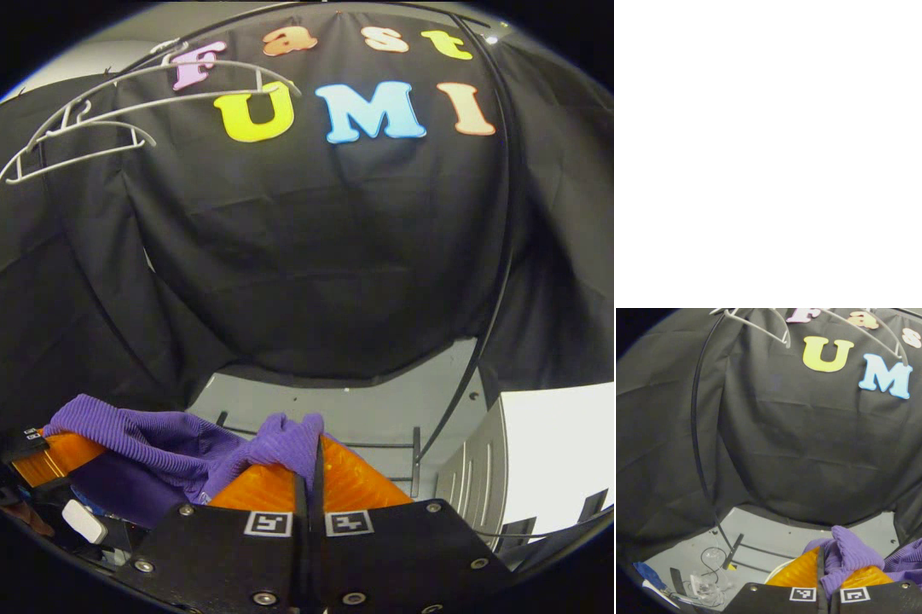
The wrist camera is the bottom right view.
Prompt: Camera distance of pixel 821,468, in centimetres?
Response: 100.5 centimetres

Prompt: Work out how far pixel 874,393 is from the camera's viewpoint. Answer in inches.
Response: 30.9 inches

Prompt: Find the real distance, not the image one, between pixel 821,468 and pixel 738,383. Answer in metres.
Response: 0.843 metres

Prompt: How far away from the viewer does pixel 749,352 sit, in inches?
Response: 34.8 inches

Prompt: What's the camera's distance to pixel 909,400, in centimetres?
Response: 70.8 centimetres

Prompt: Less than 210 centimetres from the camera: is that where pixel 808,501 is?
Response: Yes

